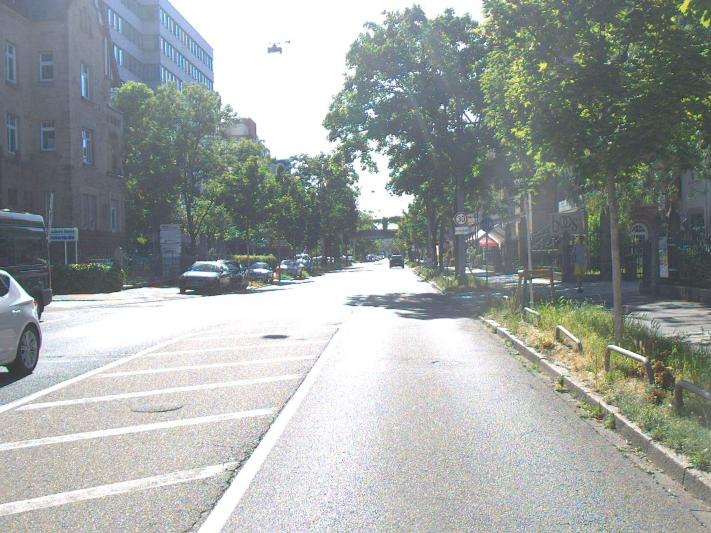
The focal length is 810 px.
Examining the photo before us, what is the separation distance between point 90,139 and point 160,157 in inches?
618

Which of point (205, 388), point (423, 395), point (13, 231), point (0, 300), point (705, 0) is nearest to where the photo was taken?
point (705, 0)

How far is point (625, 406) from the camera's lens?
23.8 feet

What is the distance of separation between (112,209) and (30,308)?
40524 millimetres

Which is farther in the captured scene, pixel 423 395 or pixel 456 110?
pixel 456 110

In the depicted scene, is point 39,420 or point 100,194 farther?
point 100,194

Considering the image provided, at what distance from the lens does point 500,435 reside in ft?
22.0

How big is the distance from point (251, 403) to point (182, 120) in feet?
193

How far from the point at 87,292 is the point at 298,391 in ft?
92.0

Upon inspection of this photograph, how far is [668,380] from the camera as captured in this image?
24.7ft

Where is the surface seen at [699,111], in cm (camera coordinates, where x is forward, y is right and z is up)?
(1006, 438, 188)

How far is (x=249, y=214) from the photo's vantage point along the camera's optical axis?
50.4 metres

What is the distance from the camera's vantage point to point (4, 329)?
33.3ft

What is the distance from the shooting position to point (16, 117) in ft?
139

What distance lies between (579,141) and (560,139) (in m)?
0.45

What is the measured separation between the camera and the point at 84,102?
4557 cm

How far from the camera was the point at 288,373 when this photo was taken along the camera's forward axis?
33.0 ft

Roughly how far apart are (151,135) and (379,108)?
30.0m

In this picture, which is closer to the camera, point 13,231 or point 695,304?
point 695,304

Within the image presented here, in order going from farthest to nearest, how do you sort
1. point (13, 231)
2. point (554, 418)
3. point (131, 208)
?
point (131, 208)
point (13, 231)
point (554, 418)

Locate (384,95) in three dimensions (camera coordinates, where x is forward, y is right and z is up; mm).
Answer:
(37912, 1349, 7654)

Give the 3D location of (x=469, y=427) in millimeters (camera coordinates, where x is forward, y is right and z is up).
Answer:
(6929, 978, -1319)

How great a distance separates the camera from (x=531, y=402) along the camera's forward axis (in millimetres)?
8185
